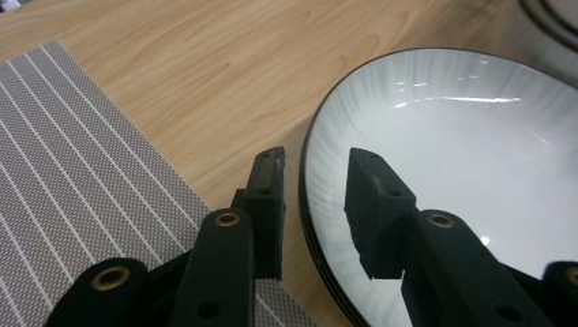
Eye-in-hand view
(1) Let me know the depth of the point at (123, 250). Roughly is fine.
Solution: about 16 cm
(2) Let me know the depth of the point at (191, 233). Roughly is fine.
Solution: about 17 cm
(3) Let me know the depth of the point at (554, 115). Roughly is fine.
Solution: about 17 cm
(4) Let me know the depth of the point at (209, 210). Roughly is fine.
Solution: about 17 cm
